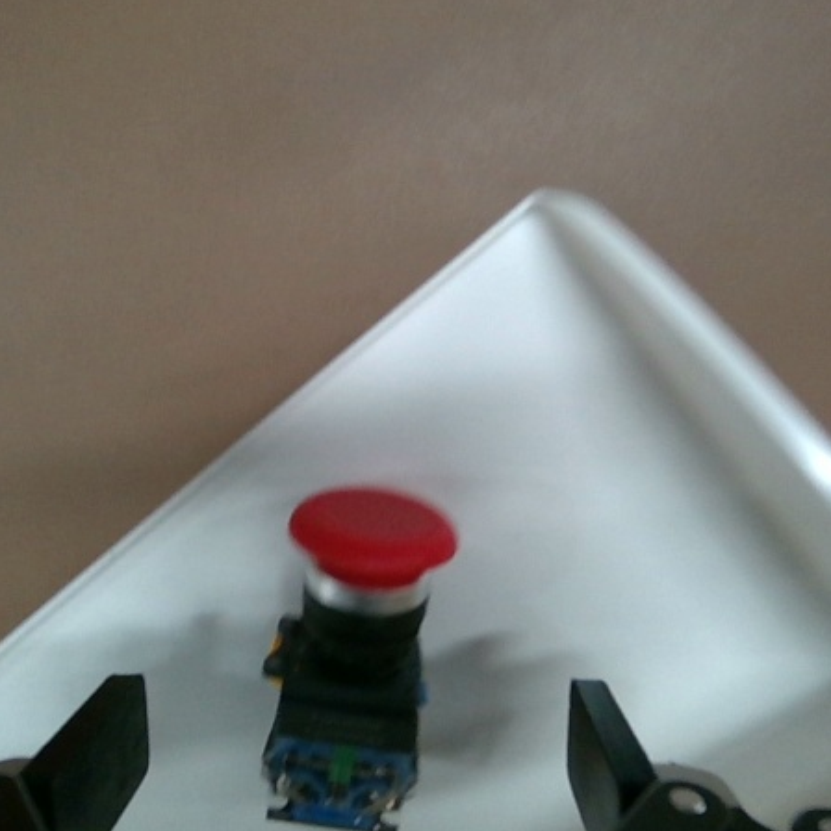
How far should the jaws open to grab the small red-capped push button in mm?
42 mm

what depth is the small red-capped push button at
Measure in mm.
182 mm

